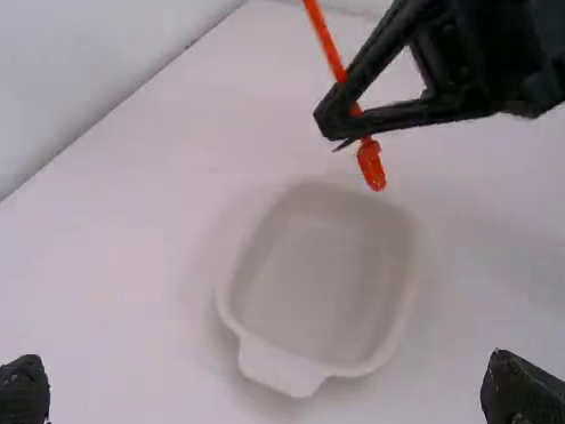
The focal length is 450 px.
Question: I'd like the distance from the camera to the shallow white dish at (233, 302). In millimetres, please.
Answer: about 363 millimetres

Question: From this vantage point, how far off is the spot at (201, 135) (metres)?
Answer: about 0.550 metres

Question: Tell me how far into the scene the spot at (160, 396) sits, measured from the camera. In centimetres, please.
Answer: about 32.0 centimetres

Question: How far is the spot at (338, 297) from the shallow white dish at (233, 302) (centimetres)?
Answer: about 9.3 centimetres

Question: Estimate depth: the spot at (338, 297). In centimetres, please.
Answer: about 38.9 centimetres

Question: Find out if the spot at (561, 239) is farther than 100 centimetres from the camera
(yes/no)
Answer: no

